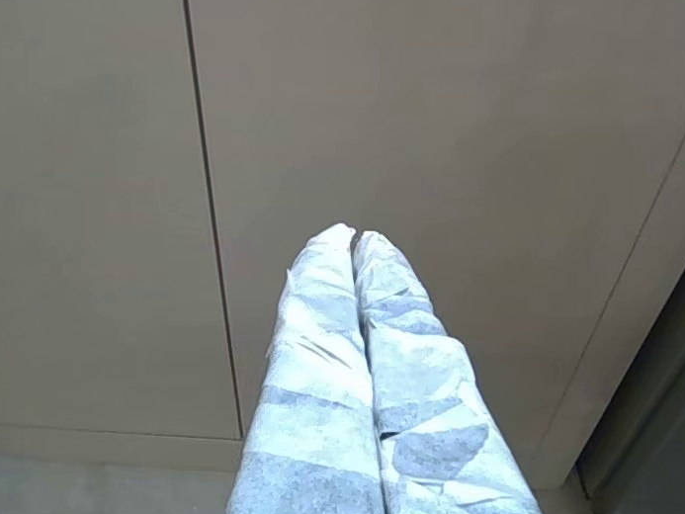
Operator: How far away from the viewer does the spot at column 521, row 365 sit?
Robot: 0.856 metres.
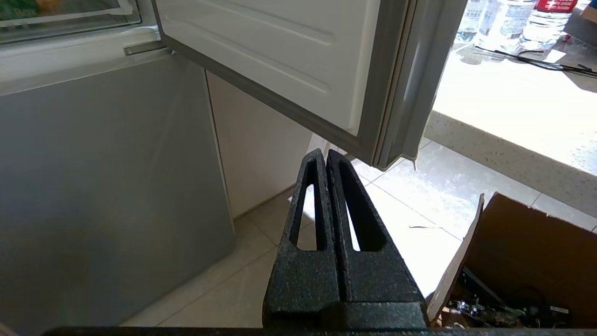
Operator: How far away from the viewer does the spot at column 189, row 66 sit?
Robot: 0.697 metres.
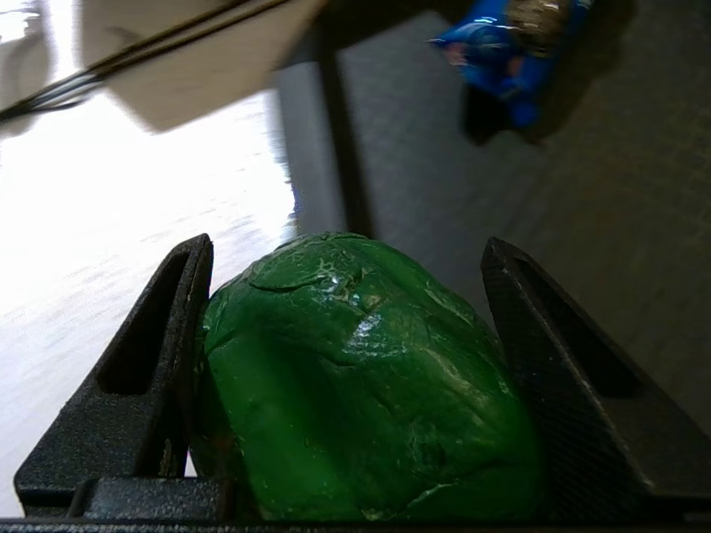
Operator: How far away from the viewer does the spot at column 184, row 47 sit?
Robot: 0.302 metres.
